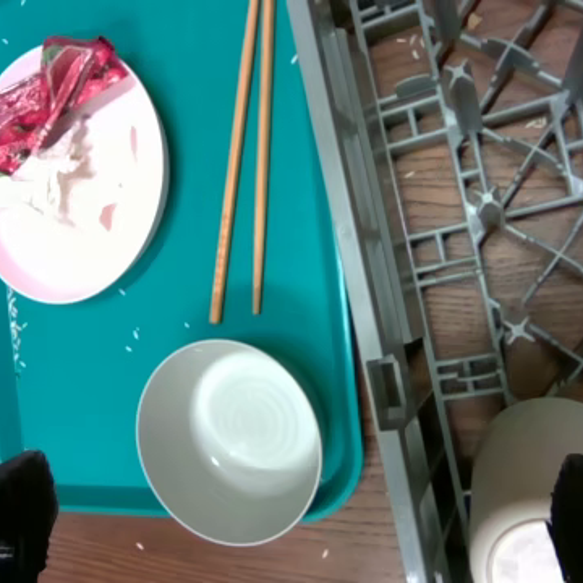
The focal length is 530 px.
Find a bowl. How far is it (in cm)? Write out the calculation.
Pixel: (229, 431)
Edges: (138, 442), (321, 442)
Apparent size = 321 - 138 = 183 px
True size ~ 11.2 cm
Distance from the camera = focal length * true size / apparent size = 530 * 11.2 / 183 = 32.4 cm
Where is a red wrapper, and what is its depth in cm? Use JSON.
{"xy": [12, 120], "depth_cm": 36.7}
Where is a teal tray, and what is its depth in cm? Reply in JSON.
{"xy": [67, 374], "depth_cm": 40.2}
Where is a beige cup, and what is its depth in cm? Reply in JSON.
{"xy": [544, 429], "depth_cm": 21.3}
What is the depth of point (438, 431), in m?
0.283
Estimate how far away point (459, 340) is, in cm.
29.4
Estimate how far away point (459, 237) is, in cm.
29.3
